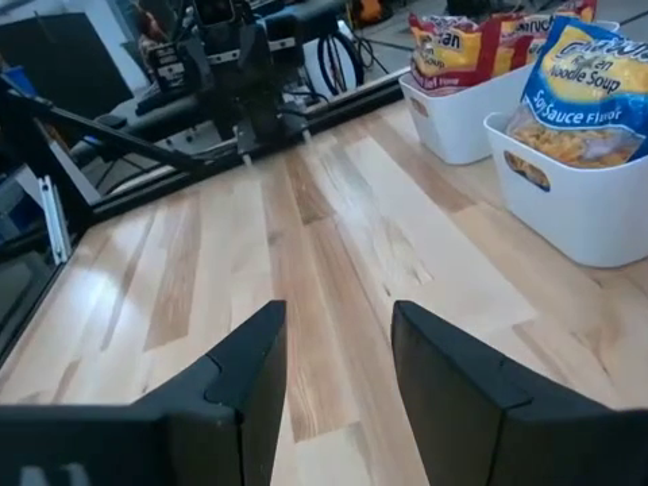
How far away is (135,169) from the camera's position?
807mm

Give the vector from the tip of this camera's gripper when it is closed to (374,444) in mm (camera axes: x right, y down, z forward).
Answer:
(24, 95, 137)

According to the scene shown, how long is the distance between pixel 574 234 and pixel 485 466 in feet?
0.909

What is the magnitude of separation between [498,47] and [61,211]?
0.658 meters

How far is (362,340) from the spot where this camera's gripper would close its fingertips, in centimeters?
20.9

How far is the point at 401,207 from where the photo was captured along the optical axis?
17.14 inches

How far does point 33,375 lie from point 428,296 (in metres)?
0.372

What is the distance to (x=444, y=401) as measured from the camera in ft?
0.247

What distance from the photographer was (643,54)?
0.255m

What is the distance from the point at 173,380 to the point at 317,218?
406 millimetres

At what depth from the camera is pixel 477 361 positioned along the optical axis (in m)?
0.074

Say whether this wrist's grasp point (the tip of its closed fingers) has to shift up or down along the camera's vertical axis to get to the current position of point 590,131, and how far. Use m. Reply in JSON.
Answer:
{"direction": "up", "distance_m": 0.087}

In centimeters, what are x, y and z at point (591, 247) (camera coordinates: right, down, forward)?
(17.5, 0.3, 29.4)

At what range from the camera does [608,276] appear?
29.1 cm

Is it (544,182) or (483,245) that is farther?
(483,245)

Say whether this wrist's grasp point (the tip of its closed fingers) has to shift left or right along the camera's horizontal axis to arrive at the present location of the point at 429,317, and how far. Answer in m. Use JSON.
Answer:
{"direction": "right", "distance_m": 0.018}

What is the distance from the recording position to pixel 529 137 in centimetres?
30.8

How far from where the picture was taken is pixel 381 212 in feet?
1.444

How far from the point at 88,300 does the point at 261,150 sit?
0.328m

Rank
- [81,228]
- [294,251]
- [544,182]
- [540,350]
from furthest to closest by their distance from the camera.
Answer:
1. [81,228]
2. [294,251]
3. [544,182]
4. [540,350]

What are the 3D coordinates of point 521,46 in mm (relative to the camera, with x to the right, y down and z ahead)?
(200, -200, 453)

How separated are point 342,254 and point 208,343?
0.466ft

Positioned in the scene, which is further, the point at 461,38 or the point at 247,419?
the point at 461,38

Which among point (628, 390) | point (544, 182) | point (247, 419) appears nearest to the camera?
point (247, 419)

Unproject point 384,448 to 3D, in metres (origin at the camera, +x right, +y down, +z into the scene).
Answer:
(0.033, 0.114, 0.242)

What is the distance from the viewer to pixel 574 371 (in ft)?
0.805

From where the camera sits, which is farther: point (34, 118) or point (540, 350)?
point (34, 118)
